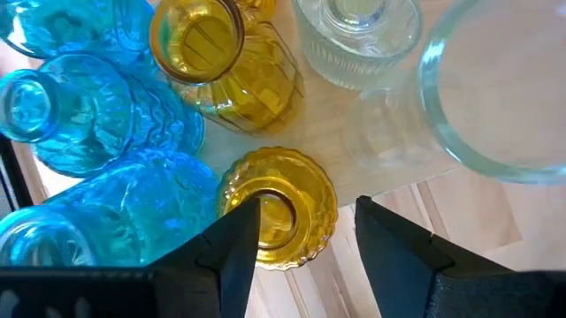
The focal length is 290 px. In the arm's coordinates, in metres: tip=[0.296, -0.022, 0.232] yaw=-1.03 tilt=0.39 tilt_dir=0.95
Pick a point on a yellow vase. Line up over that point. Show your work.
Yellow vase: at (276, 175)
Where the gripper would land: (313, 206)
Gap right in the picture ≈ -0.016 m
Gap up in the picture ≈ 0.013 m
Picture right, in the arm's axes = (cos(yaw), sin(yaw)) = (cos(-1.03), sin(-1.03)) = (0.515, -0.857)
Picture up, in the arm's axes = (-sin(yaw), cos(yaw)) = (0.857, 0.515)
Move = gap right × picture right + gap up × picture up = -0.016 × (0.515, -0.857) + 0.013 × (0.857, 0.515) = (0.003, 0.020) m
Target = tip + move = (0.296, -0.022) + (0.003, 0.020) = (0.299, -0.002) m
Distance to move = √(0.003² + 0.020²) = 0.02022 m
Already lined up (within 0.02 m)? 0.02022 ≥ 0.02, so no
